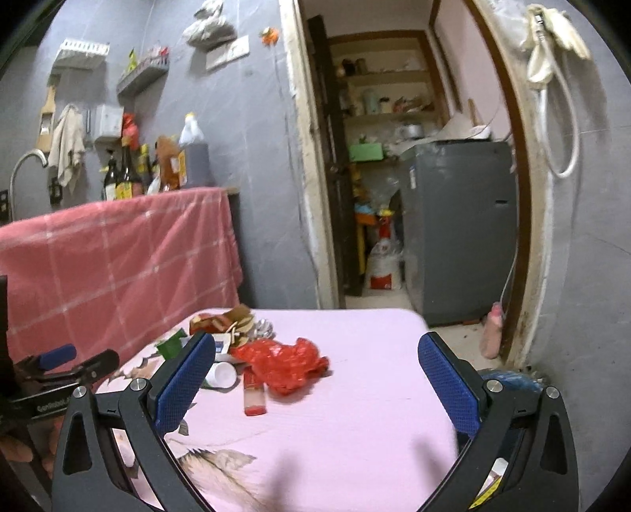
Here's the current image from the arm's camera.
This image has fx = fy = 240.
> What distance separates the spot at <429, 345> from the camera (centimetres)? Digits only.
9.4
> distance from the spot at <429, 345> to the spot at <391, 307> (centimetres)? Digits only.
133.8
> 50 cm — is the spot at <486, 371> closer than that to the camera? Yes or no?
yes
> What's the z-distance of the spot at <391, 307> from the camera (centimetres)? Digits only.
134.9
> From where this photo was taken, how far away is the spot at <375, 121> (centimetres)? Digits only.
165.4
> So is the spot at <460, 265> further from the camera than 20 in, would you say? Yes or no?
yes
